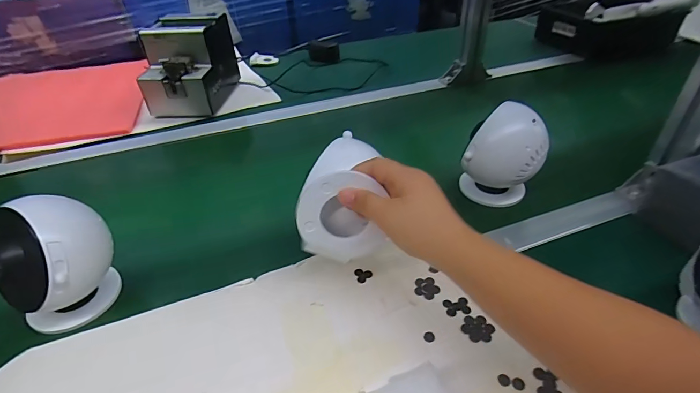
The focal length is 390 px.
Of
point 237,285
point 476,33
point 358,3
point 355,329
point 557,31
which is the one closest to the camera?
point 355,329

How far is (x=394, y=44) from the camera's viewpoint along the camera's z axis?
3.438 ft

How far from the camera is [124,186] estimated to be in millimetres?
1120

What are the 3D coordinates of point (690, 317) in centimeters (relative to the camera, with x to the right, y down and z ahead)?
(32.8, 11.6, 37.5)

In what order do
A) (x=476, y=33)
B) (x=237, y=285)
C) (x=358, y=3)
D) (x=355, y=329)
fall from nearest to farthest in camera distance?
(x=355, y=329)
(x=237, y=285)
(x=476, y=33)
(x=358, y=3)

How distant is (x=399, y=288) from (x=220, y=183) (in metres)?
0.904

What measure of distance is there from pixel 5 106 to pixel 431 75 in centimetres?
98.1

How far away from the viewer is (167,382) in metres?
0.335

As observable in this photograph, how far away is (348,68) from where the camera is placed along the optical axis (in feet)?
3.176

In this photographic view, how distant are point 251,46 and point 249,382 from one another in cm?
97.0

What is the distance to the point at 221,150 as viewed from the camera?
1.161 metres

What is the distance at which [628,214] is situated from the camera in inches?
19.04

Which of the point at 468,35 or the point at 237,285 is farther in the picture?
the point at 468,35

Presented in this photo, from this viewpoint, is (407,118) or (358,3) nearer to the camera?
(407,118)

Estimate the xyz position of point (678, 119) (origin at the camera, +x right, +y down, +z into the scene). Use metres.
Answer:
(0.399, -0.093, 0.473)

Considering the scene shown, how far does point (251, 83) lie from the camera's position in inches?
34.34

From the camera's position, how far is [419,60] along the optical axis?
102.6cm

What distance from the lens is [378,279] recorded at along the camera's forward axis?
41.7cm

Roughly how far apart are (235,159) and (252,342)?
88.4 cm

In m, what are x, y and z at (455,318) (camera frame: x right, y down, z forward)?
(0.102, 0.119, 0.378)

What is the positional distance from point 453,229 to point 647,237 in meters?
0.314

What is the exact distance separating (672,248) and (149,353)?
562 mm

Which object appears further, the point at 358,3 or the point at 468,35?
the point at 358,3
